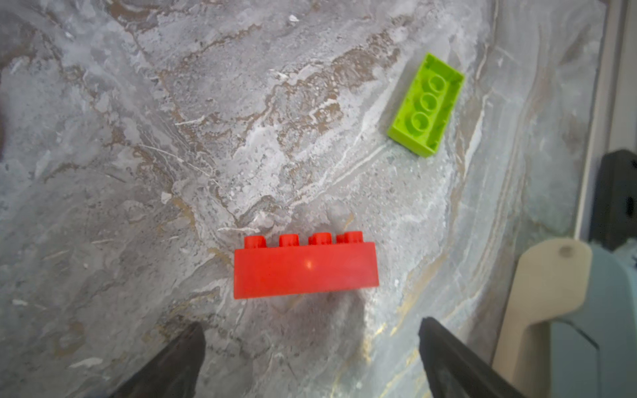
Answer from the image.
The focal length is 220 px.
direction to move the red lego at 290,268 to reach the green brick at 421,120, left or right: right
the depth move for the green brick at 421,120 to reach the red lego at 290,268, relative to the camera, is closer
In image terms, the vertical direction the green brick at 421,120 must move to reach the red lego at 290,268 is down.
